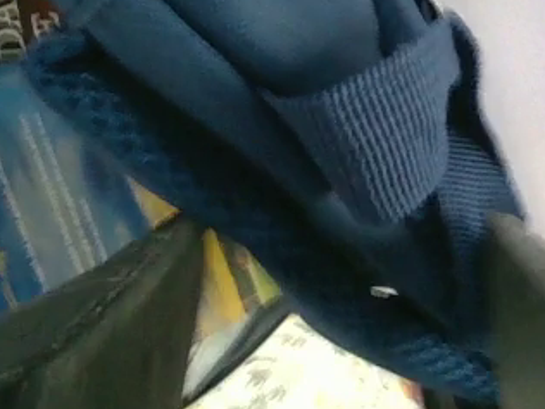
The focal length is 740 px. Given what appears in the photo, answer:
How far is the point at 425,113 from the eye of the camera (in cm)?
13.1

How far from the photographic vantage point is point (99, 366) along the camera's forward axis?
3.56 inches

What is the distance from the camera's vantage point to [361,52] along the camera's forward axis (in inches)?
5.48

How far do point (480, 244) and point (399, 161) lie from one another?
0.030 meters

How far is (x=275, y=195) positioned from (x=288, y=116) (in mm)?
22

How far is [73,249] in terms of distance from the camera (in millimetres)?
319

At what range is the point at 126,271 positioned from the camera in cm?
11.3

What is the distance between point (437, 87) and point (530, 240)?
0.107 ft

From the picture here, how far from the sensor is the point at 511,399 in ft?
0.384

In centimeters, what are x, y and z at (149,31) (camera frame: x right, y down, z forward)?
(-2.1, -3.0, 12.8)

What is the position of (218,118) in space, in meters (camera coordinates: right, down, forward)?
(-0.009, -0.016, 0.135)

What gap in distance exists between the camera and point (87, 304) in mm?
99

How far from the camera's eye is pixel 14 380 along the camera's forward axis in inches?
2.85

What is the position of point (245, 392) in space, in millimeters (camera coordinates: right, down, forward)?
(-14, 108, 444)

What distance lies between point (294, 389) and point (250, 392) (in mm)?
38

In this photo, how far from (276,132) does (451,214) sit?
0.136ft

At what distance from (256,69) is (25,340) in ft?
0.213

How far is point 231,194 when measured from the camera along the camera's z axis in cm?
14.5
